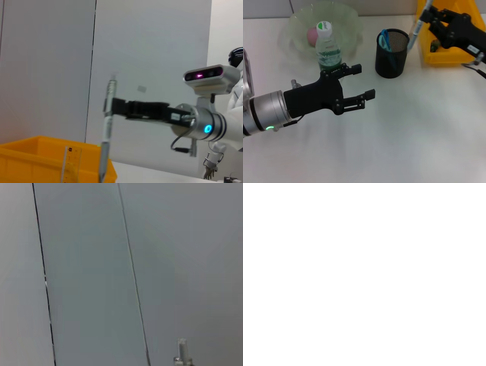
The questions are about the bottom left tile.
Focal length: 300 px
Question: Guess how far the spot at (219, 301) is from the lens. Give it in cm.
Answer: Close to 47.8 centimetres.

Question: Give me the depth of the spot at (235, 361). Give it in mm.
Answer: Approximately 463 millimetres.

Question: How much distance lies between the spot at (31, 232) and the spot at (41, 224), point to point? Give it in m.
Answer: Somewhere around 0.040 metres.

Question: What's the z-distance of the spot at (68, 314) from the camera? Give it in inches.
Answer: 32.9 inches, roughly.

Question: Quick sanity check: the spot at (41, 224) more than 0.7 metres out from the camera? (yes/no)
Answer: Yes.

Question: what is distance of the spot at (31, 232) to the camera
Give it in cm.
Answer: Estimated at 94.1 centimetres.

